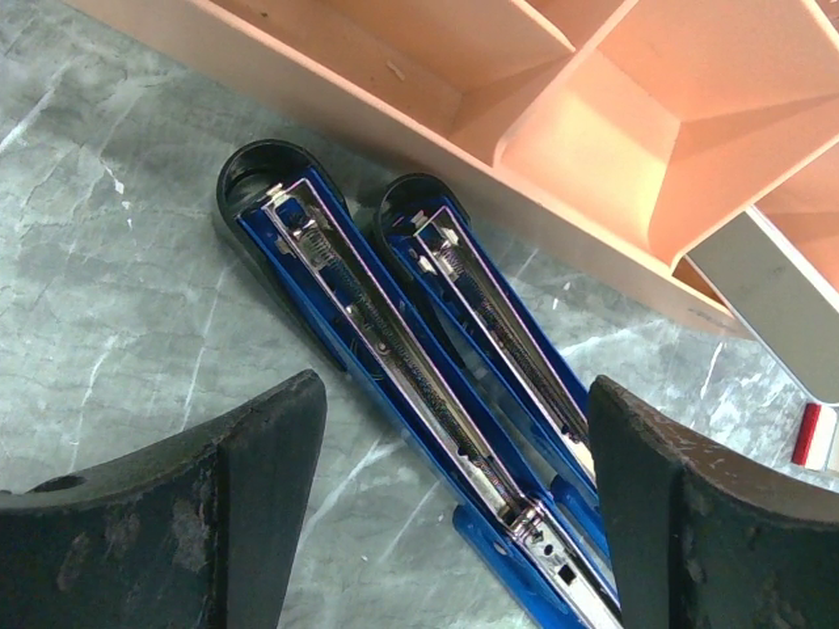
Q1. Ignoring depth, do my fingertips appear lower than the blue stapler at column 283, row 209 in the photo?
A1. yes

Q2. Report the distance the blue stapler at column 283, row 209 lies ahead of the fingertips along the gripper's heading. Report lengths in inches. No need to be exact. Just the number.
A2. 1

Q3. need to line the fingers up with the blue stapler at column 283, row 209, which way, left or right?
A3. left

